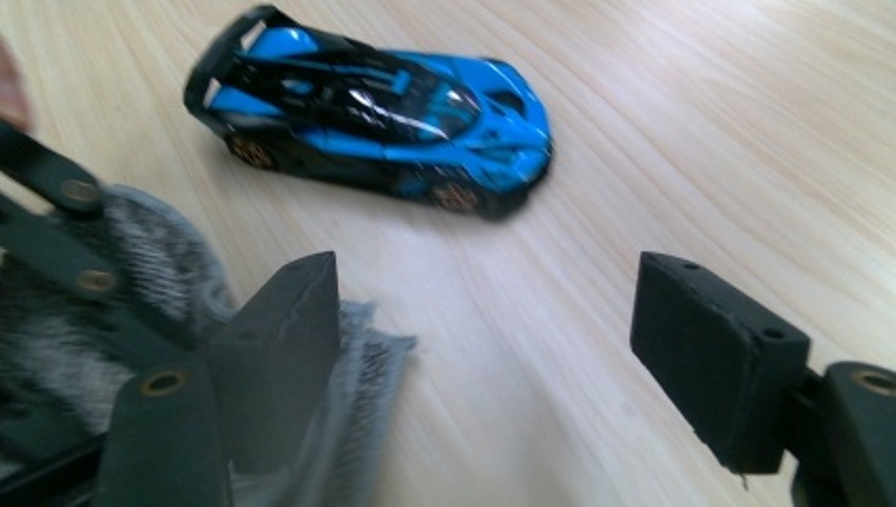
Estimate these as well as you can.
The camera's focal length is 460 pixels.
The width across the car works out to 5.6 cm.
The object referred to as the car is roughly 15.1 cm long.
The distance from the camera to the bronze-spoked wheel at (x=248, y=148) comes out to 19.6 cm.
